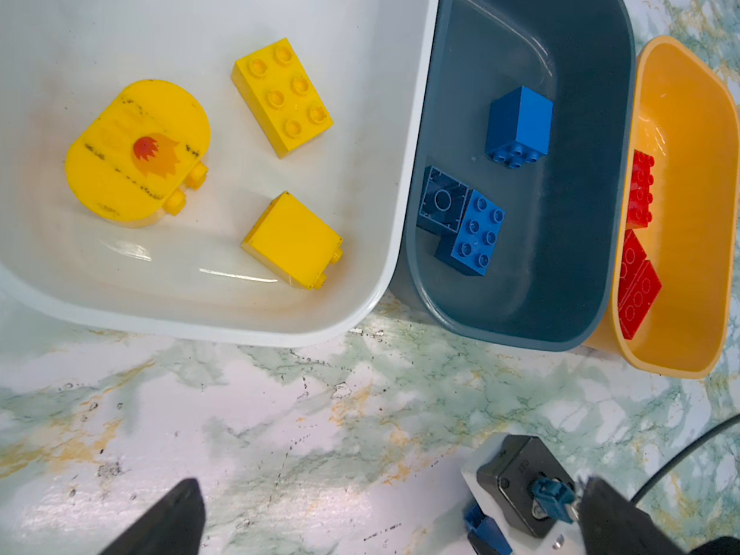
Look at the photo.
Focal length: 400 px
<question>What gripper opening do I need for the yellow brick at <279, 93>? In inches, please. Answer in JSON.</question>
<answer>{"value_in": 1.4}</answer>
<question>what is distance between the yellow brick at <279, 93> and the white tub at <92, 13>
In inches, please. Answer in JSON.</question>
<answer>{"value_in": 3.5}</answer>
